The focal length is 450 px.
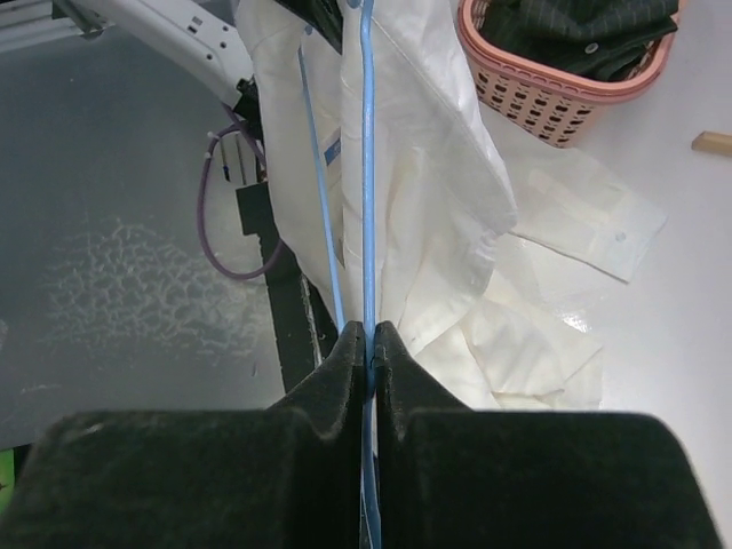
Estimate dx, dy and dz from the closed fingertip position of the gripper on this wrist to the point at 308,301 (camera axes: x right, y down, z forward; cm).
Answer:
(-8.0, 1.0, 40.6)

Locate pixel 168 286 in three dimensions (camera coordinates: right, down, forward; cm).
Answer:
(-26.3, 0.8, 57.3)

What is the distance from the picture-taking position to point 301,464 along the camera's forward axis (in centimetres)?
3.8

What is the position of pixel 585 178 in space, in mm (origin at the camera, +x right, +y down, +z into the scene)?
(269, -129, 568)

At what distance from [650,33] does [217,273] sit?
527 millimetres

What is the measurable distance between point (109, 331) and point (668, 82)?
800 millimetres

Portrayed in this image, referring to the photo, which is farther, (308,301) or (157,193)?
(157,193)

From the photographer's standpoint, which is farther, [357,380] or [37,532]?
[357,380]

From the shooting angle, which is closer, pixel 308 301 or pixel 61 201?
pixel 308 301

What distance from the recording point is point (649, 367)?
1.698 ft

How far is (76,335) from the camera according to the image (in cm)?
56.8

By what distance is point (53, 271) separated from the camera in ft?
1.933

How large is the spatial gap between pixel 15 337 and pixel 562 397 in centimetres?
68.7

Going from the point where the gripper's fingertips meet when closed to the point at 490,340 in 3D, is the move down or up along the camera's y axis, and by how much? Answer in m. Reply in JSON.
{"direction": "down", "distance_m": 0.048}

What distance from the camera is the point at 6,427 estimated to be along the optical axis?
549mm

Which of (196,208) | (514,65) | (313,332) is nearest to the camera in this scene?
(514,65)

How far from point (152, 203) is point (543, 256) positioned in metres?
0.514

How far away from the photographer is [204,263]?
22.66 inches

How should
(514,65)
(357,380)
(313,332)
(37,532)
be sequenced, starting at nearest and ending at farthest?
1. (37,532)
2. (357,380)
3. (514,65)
4. (313,332)

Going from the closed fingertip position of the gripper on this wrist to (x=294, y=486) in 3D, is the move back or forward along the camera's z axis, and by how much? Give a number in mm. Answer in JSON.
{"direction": "back", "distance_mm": 114}

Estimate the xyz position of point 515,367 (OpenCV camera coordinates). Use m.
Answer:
(0.154, 0.095, 0.487)

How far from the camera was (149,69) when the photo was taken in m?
0.645

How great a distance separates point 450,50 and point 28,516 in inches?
9.77

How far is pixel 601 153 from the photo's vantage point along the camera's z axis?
22.65 inches

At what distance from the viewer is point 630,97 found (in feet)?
1.345

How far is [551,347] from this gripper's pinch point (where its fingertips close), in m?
0.434

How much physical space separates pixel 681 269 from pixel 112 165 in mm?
753
